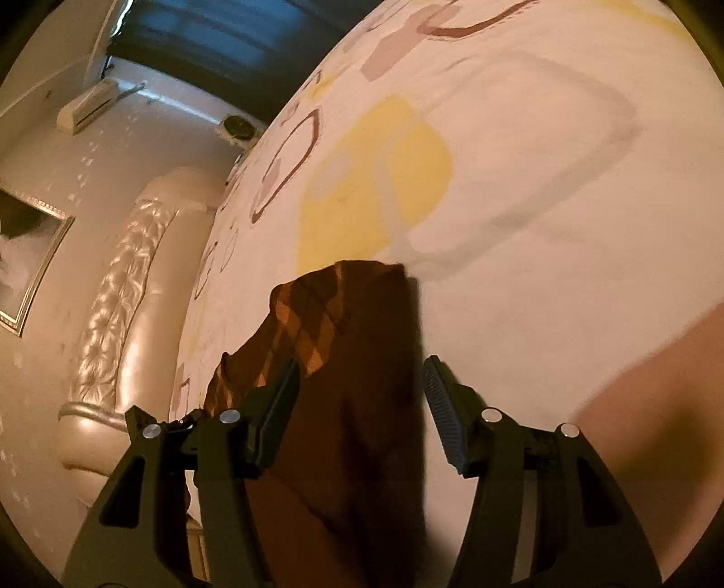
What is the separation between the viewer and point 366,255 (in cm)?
17.2

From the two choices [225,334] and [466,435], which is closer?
[466,435]

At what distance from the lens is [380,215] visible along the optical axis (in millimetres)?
174

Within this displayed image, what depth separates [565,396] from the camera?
6.5 cm

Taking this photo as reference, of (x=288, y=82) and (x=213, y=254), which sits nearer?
(x=213, y=254)

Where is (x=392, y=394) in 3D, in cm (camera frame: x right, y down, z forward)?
(1.3, 4.4, 11.4)

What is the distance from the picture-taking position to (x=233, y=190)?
1.24 metres

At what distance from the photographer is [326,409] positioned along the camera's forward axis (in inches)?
5.18

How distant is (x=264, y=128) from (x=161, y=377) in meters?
2.42

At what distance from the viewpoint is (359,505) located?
99mm

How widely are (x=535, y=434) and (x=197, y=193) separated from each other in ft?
6.08

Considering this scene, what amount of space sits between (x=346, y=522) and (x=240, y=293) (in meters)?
0.36

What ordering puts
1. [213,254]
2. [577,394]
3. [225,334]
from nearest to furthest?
[577,394] → [225,334] → [213,254]

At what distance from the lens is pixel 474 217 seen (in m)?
0.12

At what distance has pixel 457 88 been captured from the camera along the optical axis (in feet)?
0.49

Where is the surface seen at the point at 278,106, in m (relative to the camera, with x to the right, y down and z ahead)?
(-0.832, -1.851, 2.223)

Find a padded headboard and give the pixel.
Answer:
(113, 307)

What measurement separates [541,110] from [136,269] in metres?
1.57
